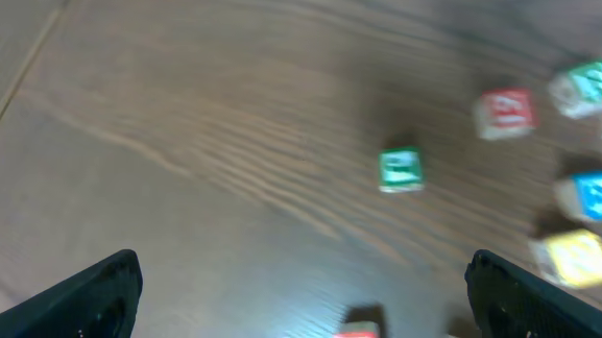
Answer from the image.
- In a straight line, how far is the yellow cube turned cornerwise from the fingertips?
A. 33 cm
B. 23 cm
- B. 23 cm
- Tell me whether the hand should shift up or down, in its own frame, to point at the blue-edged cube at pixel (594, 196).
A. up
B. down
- B. down
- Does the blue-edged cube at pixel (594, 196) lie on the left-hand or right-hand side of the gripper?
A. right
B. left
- A. right
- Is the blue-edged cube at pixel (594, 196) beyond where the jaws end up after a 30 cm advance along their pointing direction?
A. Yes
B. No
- B. No
